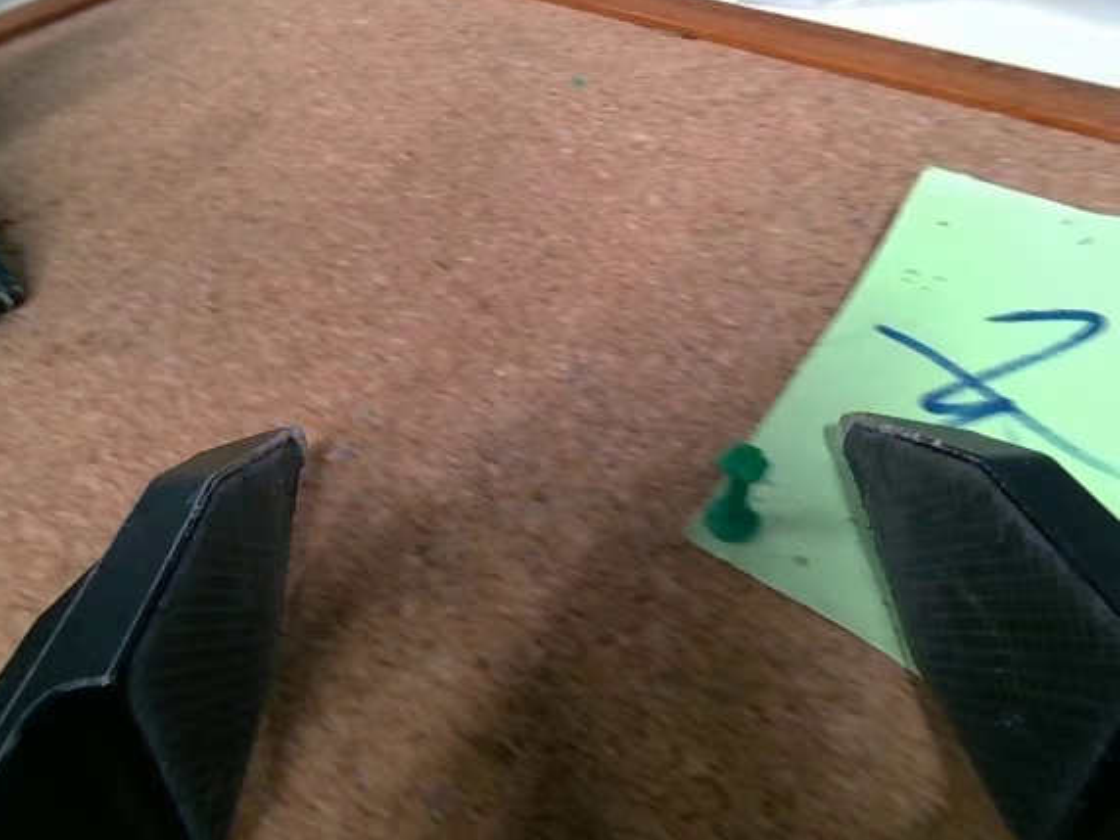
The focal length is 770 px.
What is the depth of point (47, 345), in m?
0.14
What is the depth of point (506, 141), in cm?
17.3
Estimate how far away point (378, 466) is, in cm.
11.5
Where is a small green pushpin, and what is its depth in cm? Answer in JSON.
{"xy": [731, 494], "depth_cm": 10.3}
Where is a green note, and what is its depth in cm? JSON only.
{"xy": [964, 398], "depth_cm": 11.2}
